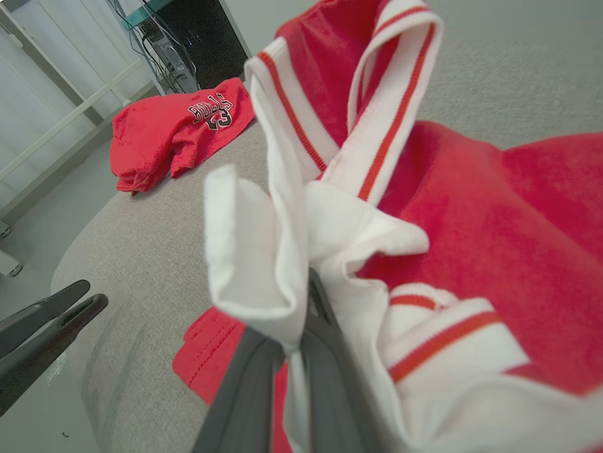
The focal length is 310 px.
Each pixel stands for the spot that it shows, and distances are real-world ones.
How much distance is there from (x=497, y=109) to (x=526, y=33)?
0.385 ft

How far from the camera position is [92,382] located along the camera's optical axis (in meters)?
0.21

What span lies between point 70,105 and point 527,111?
2660 mm

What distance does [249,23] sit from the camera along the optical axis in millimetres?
856

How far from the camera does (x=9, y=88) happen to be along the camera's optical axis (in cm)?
184.3

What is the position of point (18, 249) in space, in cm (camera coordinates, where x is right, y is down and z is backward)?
(-158.5, 12.4, -162.6)

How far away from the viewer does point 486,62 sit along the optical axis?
244 millimetres

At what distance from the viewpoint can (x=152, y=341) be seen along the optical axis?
0.20m

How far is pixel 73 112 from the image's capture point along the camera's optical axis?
6.857 ft

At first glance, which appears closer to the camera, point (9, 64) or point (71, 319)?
point (71, 319)

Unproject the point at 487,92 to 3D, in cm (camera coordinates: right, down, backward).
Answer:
(12.2, -8.7, -21.3)

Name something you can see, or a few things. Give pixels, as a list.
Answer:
- white fabric [257,251]

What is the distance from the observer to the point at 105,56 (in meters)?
2.13

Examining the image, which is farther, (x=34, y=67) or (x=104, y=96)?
(x=104, y=96)

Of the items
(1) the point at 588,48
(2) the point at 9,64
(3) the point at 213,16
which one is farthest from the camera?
(2) the point at 9,64

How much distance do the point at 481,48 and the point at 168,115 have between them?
309 mm

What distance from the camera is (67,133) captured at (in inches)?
83.02

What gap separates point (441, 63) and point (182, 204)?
25.8cm
